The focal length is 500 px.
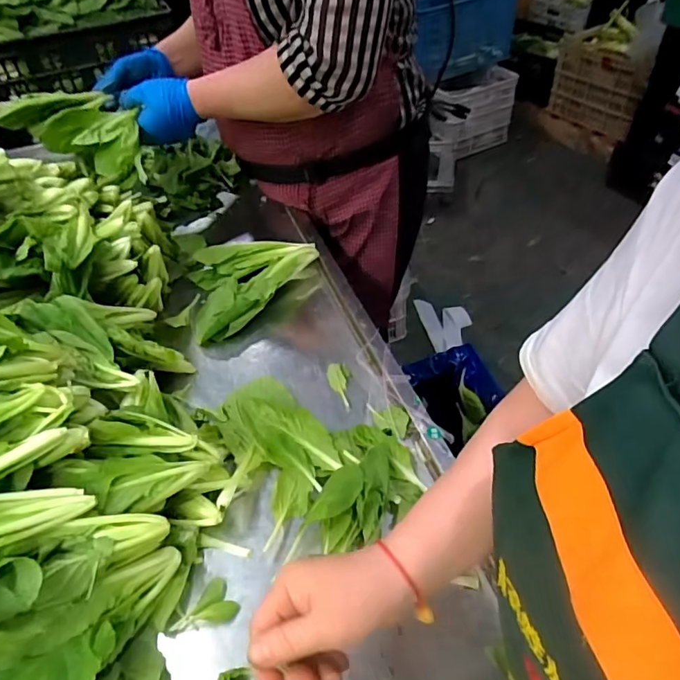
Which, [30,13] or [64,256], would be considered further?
[30,13]

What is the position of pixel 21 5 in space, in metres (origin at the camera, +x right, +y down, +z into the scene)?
(-0.688, -0.715, 1.146)

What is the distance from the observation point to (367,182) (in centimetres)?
84.9

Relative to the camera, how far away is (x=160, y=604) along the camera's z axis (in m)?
0.43

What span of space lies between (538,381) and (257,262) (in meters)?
0.51

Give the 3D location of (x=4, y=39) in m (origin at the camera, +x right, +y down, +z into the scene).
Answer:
(-0.735, -0.652, 1.156)

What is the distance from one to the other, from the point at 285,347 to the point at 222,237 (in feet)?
1.00

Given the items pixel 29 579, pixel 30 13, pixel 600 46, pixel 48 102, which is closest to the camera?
pixel 29 579

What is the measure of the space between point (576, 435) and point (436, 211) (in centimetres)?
212.0

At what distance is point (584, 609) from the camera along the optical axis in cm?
21.1

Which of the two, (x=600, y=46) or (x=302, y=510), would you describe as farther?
(x=600, y=46)

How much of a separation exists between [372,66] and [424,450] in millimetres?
482

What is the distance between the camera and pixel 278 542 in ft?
1.54

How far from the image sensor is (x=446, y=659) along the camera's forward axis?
39.9 centimetres

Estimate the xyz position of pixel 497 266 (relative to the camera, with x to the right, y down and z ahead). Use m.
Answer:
(0.637, -0.289, 2.040)

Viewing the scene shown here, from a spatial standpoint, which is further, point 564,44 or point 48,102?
point 564,44

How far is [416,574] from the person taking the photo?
1.046 ft

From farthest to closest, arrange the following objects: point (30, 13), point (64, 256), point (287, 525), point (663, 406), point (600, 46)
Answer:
point (600, 46), point (30, 13), point (64, 256), point (287, 525), point (663, 406)

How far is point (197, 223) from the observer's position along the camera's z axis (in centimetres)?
90.2

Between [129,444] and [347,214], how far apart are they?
53.7 centimetres

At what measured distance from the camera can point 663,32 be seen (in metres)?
1.89

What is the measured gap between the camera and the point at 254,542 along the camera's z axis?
46.9 centimetres

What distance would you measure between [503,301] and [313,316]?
1318mm
